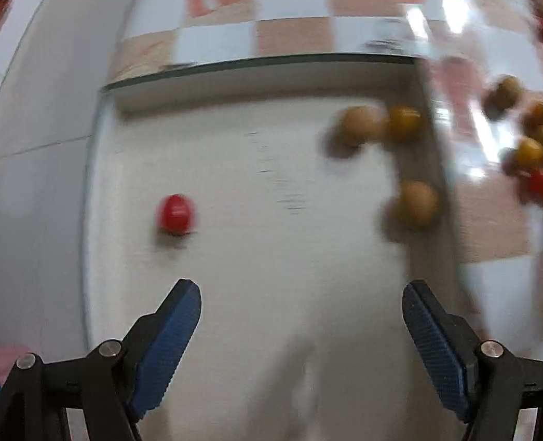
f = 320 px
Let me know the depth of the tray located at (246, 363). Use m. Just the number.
0.175
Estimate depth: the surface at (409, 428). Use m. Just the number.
0.157
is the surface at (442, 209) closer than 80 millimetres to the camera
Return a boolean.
False
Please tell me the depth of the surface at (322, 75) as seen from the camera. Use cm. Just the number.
18.5
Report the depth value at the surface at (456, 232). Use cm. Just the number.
14.6
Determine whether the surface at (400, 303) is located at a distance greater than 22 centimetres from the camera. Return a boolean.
False
